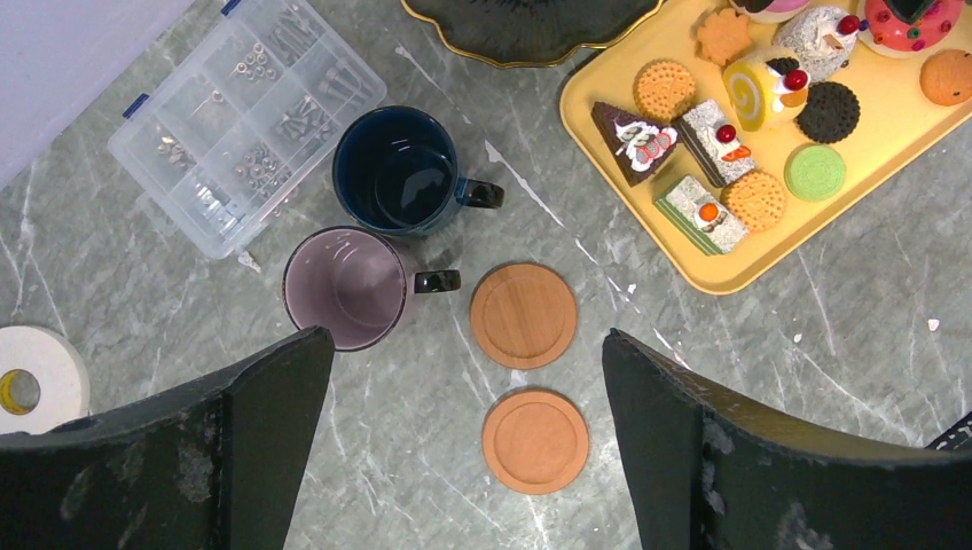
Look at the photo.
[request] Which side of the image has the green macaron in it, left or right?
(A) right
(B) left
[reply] A
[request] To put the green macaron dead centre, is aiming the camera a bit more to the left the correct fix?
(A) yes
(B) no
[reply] B
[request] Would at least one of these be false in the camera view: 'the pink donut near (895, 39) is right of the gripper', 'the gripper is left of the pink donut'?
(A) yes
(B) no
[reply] B
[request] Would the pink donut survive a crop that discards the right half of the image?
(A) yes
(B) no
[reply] B
